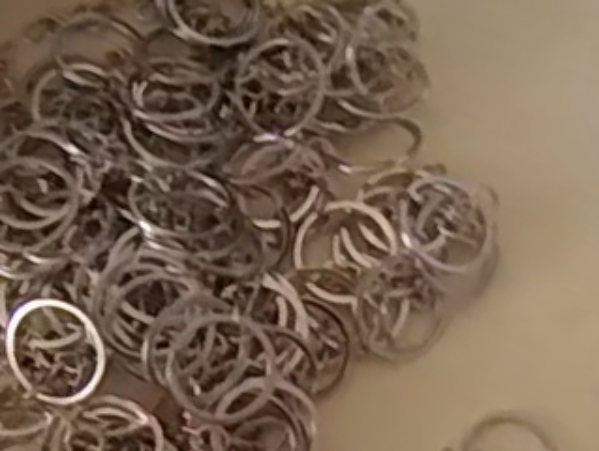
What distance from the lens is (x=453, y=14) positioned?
29.7 centimetres

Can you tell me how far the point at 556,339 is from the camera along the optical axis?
0.272 metres

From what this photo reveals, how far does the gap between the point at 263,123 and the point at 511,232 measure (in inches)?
2.59

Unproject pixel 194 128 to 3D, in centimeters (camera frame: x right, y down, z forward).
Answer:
(-2.6, -2.3, 27.2)

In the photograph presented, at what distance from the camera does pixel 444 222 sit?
272 millimetres

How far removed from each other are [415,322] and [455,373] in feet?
0.050

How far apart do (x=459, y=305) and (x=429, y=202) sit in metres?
0.027

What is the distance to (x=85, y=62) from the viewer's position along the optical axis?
11.13 inches

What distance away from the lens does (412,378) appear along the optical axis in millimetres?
267

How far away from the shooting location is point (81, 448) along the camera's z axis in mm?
241

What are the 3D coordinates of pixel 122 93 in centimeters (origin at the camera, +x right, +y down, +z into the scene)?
(-4.3, -3.2, 27.4)

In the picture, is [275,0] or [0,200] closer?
[0,200]

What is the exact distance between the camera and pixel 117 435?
24.5 centimetres

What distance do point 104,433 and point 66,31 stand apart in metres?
0.107

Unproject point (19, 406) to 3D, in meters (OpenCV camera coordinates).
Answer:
(-0.066, 0.042, 0.257)

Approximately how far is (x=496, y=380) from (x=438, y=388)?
0.014m

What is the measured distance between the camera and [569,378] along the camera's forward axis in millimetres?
270

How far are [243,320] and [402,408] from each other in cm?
4.6

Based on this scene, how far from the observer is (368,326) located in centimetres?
26.6
